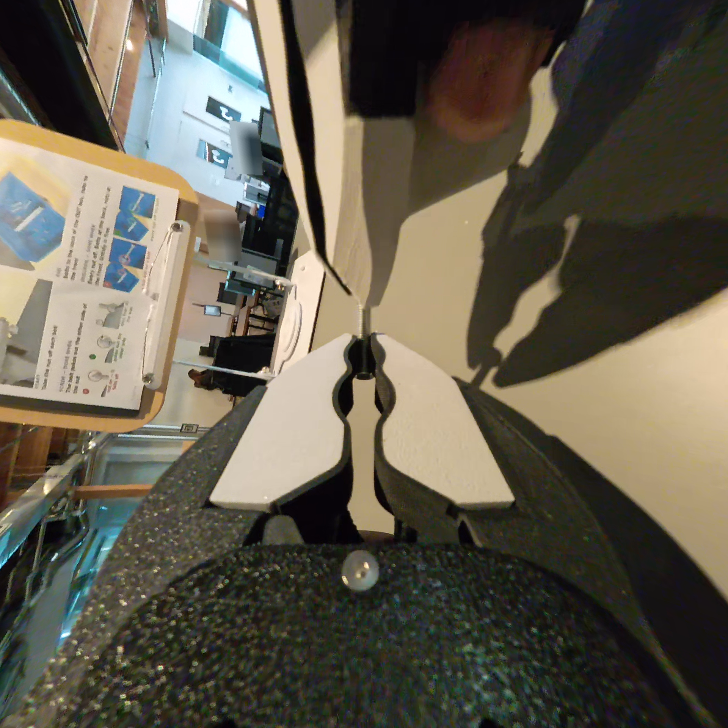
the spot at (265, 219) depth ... 2.271 m
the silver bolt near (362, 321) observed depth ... 0.118 m
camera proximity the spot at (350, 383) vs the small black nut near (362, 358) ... The spot at (350, 383)
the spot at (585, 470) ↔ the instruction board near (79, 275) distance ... 0.506 m
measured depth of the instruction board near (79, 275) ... 0.361 m
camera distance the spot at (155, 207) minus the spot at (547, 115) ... 0.241 m
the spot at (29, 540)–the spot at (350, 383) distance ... 7.287 m
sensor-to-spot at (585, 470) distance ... 0.104 m
